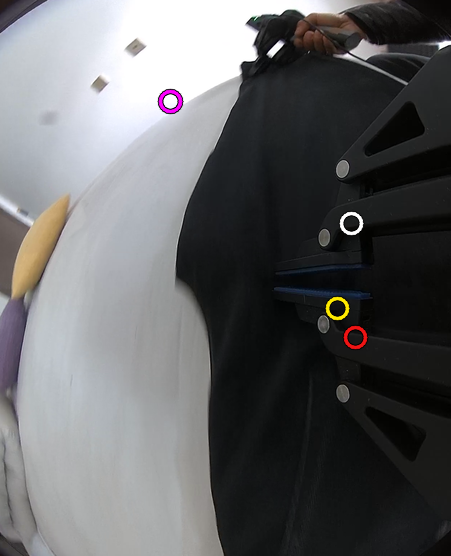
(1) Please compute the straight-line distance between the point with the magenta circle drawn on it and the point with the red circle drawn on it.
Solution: 158.0 centimetres
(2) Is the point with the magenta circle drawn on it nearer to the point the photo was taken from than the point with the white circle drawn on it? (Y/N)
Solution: N
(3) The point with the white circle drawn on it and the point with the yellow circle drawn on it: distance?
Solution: 2.9 centimetres
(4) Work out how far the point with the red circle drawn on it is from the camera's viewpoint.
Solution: 5.8 centimetres
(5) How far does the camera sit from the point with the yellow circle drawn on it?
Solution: 7.0 centimetres
